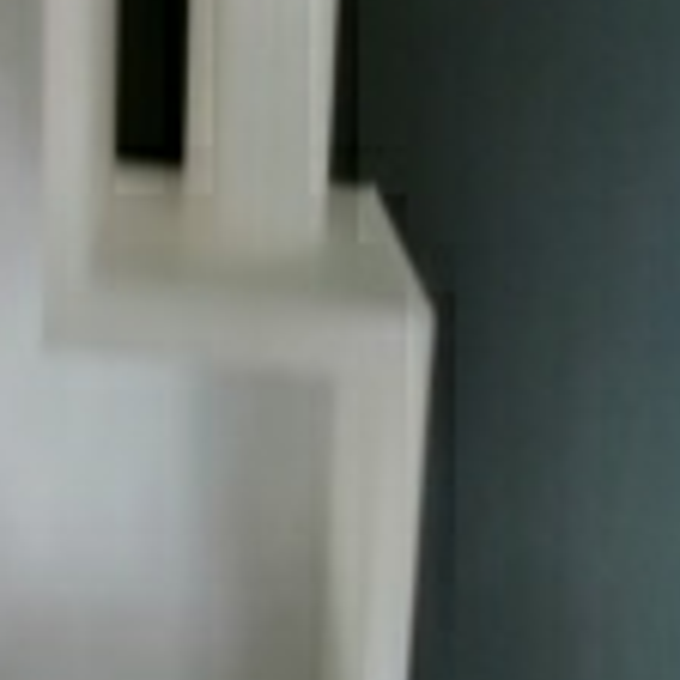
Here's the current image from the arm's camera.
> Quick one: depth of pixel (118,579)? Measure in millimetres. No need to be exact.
119 millimetres
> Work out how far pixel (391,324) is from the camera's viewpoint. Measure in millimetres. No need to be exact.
89 millimetres
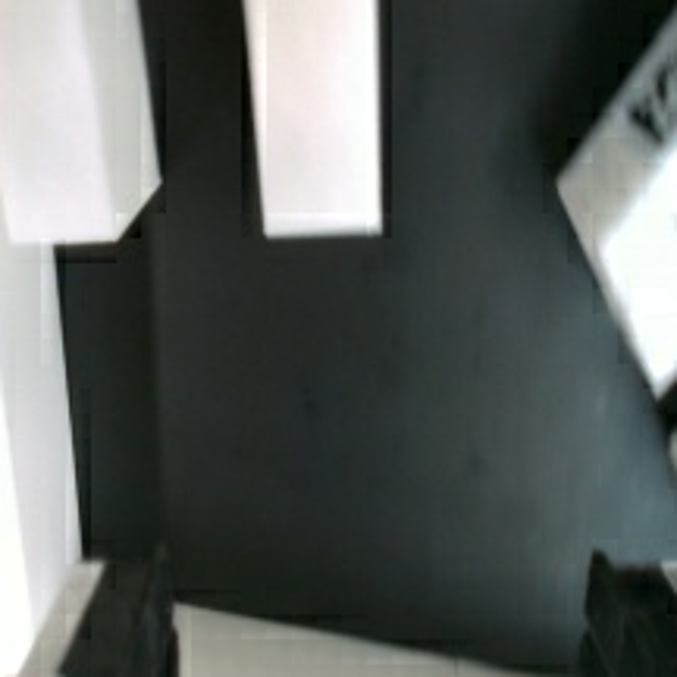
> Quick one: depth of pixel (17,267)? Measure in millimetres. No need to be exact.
152 millimetres
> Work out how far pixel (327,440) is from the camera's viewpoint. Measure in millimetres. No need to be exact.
179 millimetres
